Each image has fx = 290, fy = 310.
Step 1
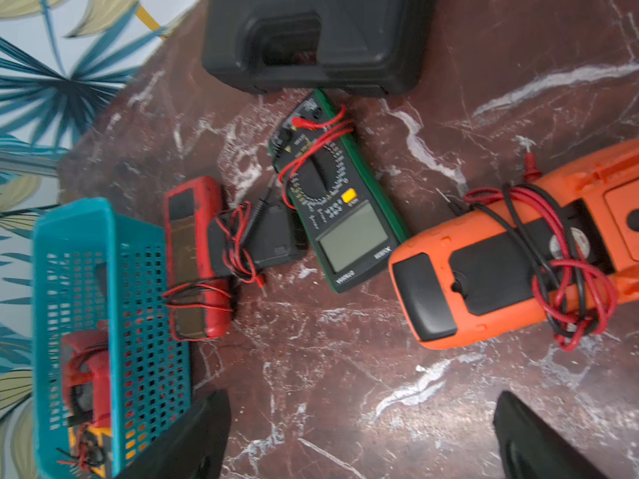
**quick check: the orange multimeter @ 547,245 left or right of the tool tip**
Right.

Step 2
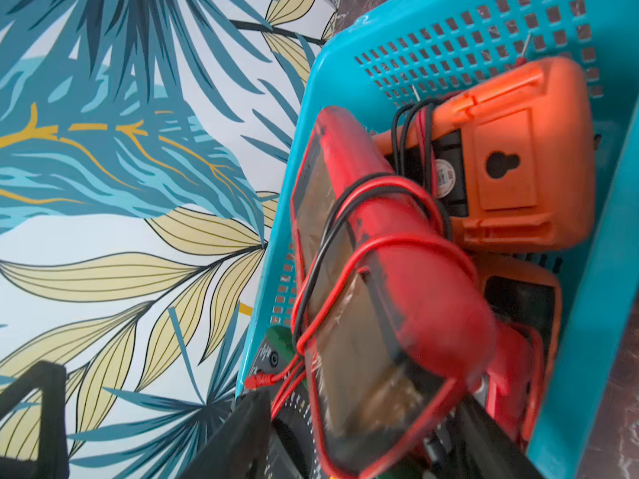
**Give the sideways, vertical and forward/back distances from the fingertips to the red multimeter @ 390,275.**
Right 0.9 cm, up 4.0 cm and forward 1.1 cm.

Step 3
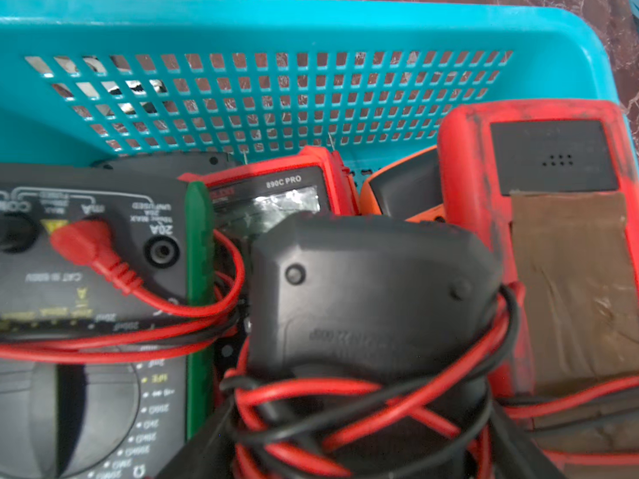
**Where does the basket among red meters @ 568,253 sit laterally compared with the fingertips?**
Right 8.7 cm.

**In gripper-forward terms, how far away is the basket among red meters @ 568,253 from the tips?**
About 4.5 cm.

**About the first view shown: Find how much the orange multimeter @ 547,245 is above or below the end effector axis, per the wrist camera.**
Up 0.7 cm.

